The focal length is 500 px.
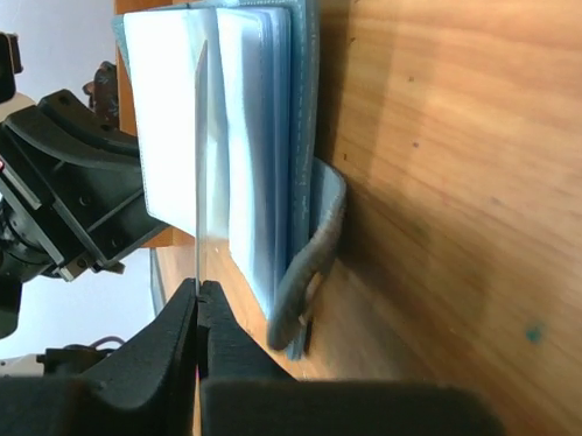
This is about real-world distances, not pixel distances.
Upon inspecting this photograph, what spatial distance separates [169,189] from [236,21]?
3.57 inches

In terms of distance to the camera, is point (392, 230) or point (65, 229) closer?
point (392, 230)

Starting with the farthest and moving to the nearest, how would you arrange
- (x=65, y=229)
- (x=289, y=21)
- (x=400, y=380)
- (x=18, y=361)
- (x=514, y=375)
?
(x=18, y=361), (x=65, y=229), (x=289, y=21), (x=400, y=380), (x=514, y=375)

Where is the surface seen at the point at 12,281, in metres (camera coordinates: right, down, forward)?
(-0.207, 0.047, 0.347)

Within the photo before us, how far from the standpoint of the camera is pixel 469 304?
0.273 feet

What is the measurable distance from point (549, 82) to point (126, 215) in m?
0.237

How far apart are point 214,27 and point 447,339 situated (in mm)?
117

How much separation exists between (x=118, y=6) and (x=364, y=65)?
0.380 meters

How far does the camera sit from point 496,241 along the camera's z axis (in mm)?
77

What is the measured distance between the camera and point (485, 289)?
0.261ft

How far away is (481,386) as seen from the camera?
0.266 feet

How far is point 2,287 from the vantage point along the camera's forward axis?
0.347 m

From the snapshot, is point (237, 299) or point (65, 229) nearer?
point (237, 299)

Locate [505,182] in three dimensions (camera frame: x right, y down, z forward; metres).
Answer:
(0.030, -0.005, 0.075)

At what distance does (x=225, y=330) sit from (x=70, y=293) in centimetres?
83.5

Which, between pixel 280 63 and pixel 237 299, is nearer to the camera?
pixel 280 63

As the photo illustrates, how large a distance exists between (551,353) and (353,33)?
0.257ft

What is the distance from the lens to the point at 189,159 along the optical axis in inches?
7.54

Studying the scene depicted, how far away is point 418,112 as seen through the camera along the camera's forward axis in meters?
0.094

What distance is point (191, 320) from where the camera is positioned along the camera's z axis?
104 millimetres

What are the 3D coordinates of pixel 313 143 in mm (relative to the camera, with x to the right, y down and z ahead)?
(5, -19, 131)

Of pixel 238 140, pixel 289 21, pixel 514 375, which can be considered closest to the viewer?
pixel 514 375

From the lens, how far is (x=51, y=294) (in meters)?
0.827
